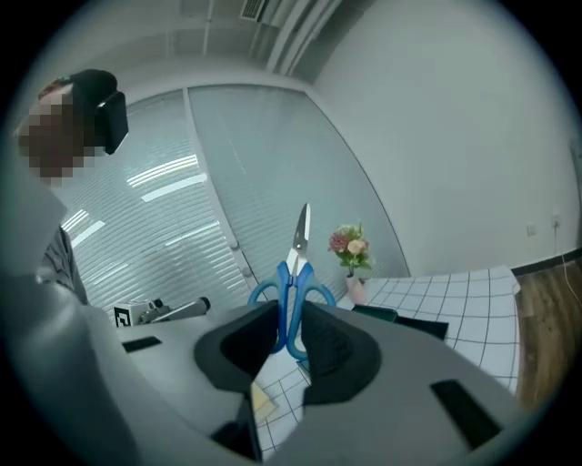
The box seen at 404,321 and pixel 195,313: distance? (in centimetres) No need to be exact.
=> 45
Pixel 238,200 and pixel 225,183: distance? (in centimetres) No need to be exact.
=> 10
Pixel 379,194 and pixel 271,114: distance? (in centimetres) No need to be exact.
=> 104
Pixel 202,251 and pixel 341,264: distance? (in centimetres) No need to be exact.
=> 50
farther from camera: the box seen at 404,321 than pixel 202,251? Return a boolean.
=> False
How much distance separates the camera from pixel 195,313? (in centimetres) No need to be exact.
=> 18
